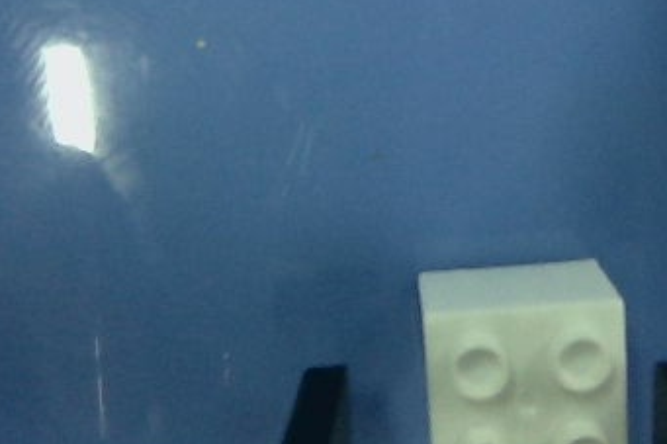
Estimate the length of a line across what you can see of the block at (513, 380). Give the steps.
Physical span ≈ 3.1 cm
Endpoints: (428, 387), (627, 372)
Apparent span = √((627 - 428)² + (387 - 372)²) = 200 px
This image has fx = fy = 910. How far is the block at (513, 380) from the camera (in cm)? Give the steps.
Distance = focal length × physical span / apparent span = 910 × 3.1 / 200 = 14.1 cm
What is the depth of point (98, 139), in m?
0.155
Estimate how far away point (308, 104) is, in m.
0.156
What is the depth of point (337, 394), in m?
0.147
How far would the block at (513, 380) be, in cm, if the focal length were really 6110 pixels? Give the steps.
Distance = focal length × physical span / apparent span = 6110 × 3.1 / 200 = 94.7 cm
